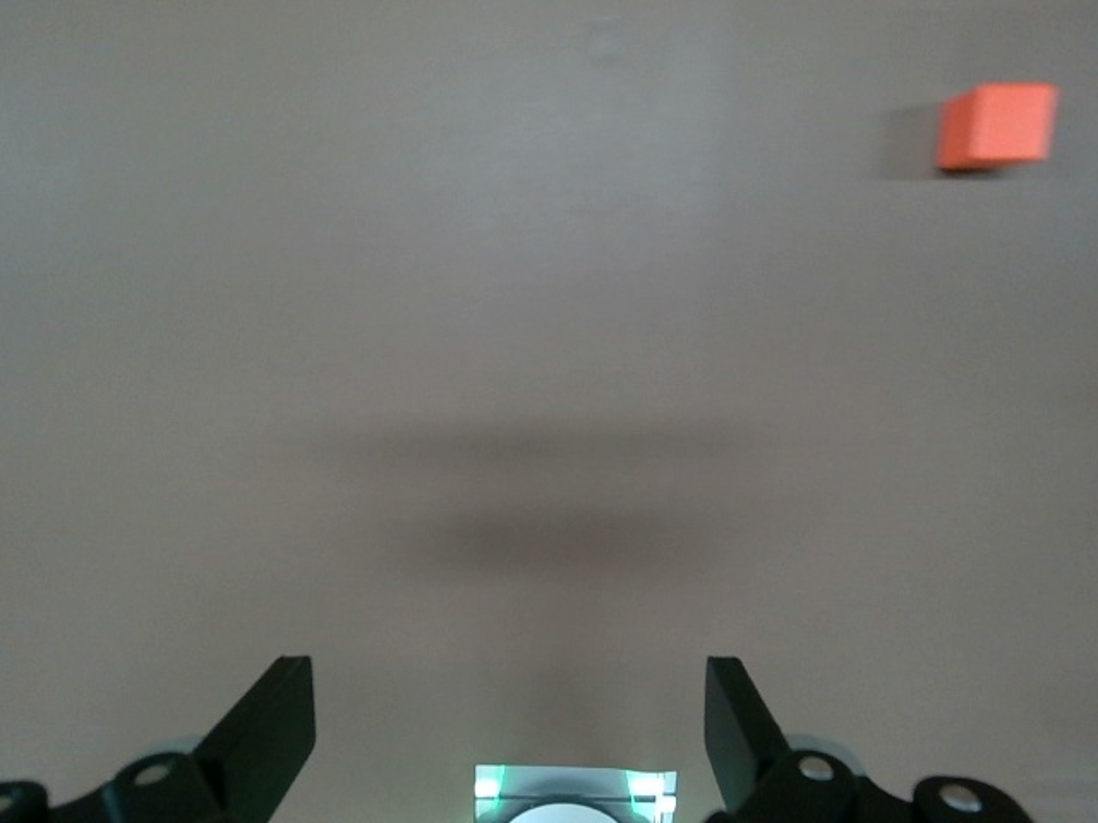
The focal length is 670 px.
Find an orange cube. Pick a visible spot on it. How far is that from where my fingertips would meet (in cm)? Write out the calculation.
Where the fingertips would meet: at (512, 669), depth ≈ 16.4 cm
Orange cube: at (997, 127), depth ≈ 45.6 cm
Forward = object depth - fingertip depth = 45.6 - 16.4 = 29.2 cm
Right of the fingertips ≈ 31.8 cm
Down from the fingertips ≈ -26.4 cm
Straight-line distance = √(forward² + right² + down²) = √(29.2² + 31.8² + (-26.4)²) = 50.6 cm
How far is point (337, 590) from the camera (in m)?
0.60
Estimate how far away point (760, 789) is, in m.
0.10
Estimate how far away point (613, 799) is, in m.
0.65
